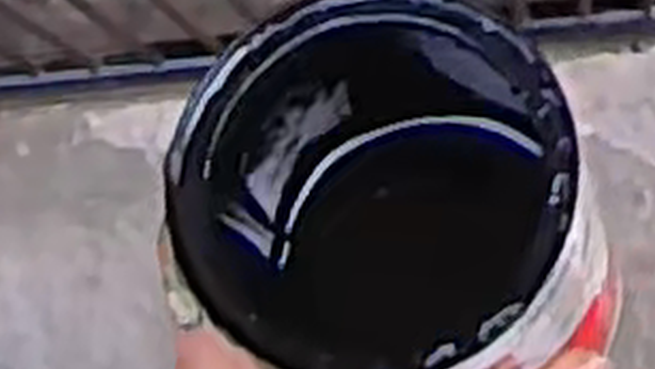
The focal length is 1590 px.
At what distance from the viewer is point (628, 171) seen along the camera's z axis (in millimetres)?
1723

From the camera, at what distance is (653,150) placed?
177.6 cm

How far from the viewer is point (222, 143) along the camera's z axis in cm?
39.5

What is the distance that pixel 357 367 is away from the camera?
377 mm

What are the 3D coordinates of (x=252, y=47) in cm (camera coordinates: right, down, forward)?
(-1.9, -3.4, 39.8)

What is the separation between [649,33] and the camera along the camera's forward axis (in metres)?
1.573

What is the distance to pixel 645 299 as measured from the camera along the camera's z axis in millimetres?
1826

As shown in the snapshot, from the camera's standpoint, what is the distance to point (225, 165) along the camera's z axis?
39.8 centimetres

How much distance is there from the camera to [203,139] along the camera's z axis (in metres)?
0.392

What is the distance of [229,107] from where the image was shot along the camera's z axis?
394mm
